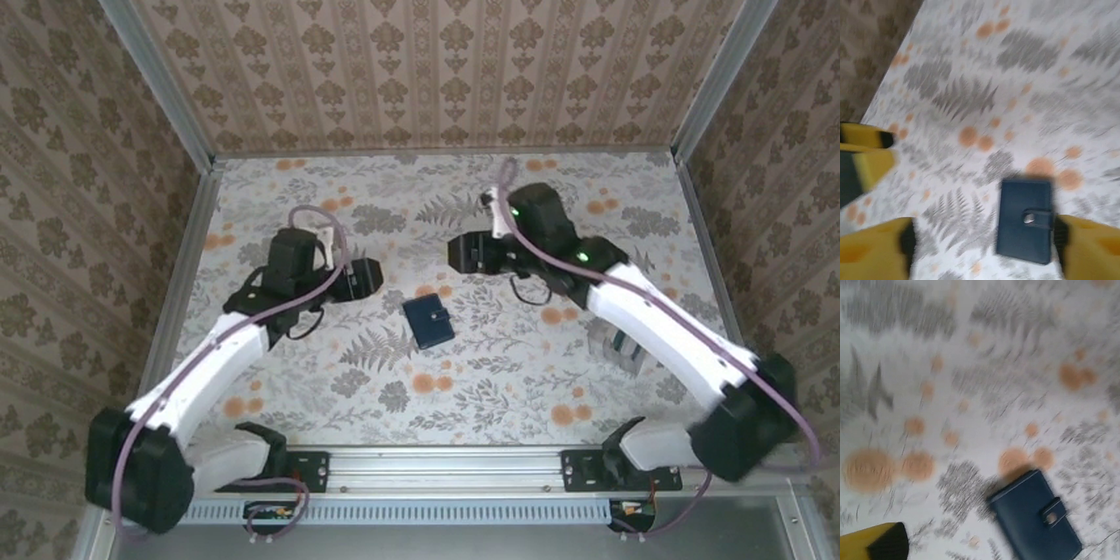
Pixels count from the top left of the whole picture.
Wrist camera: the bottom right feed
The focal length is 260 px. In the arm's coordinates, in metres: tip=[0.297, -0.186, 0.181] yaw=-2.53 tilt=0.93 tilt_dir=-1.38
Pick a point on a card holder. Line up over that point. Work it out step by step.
Card holder: pixel (1035, 527)
Spot straight below the gripper: (924, 536)
Error right in the image ≈ 0.107 m
Error up in the image ≈ 0.008 m
Image right, in the arm's axes = (cos(yaw), sin(yaw)) = (cos(-2.53), sin(-2.53)) = (-0.819, -0.574)
Image up, in the arm's axes = (-sin(yaw), cos(yaw)) = (0.574, -0.819)
Move = error right · image right + error up · image up = 0.107 · (-0.819, -0.574) + 0.008 · (0.574, -0.819) = (-0.083, -0.068) m
New position = tip + move = (0.297, -0.186) + (-0.083, -0.068) = (0.214, -0.254) m
Length of the move = √((-0.083)² + (-0.068)²) = 0.107 m
Lined up before the move (within 0.02 m)? 0.107 ≥ 0.02, so no
